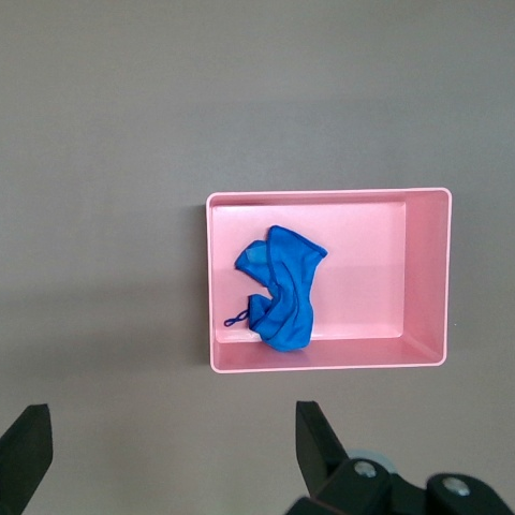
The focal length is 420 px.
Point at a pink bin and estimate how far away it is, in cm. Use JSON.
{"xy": [357, 281], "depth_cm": 64.6}
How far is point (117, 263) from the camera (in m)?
0.642
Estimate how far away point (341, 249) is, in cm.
64.1
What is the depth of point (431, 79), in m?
0.616
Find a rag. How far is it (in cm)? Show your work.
Pixel: (279, 287)
Opposite edges: (265, 343), (286, 229)
Apparent size = sqrt((286 - 265)**2 + (343 - 229)**2) = 116 px
Physical size ~ 17.4 cm
Depth = focal length * physical size / apparent size = 420 * 17.4 / 116 = 63.0 cm
